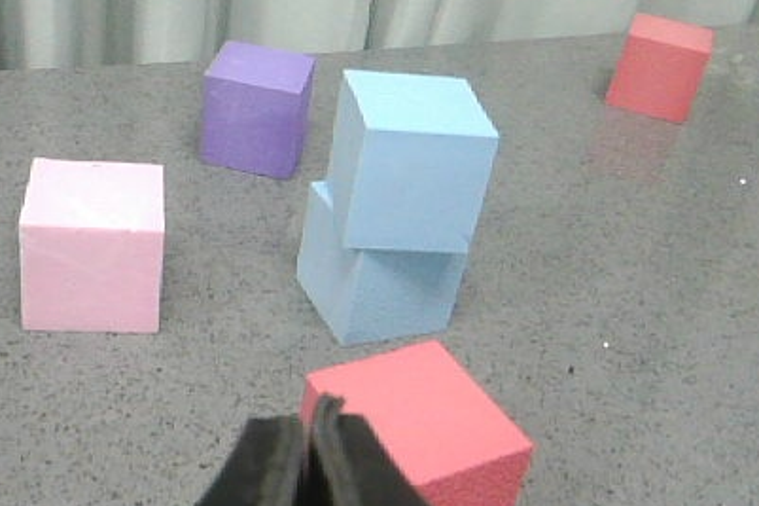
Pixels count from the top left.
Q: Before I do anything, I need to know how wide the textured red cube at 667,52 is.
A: Measured across, the textured red cube at 667,52 comes to 6.2 cm.
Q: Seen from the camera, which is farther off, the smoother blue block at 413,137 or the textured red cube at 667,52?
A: Out of the smoother blue block at 413,137 and the textured red cube at 667,52, the one further from the camera is the textured red cube.
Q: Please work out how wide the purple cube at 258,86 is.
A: To fit around the purple cube at 258,86, the fingers should spread 6.3 cm.
